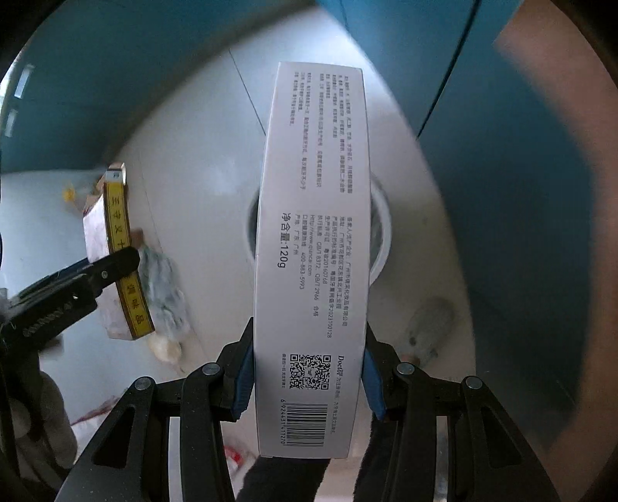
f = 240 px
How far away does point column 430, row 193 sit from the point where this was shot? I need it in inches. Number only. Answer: 19.3
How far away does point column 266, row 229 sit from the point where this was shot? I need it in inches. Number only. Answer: 3.6
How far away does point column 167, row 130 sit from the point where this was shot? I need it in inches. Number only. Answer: 28.7
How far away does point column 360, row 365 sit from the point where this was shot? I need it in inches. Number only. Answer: 3.6
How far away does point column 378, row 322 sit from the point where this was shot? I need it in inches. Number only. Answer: 23.1
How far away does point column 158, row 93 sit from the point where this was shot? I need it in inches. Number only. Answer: 26.1
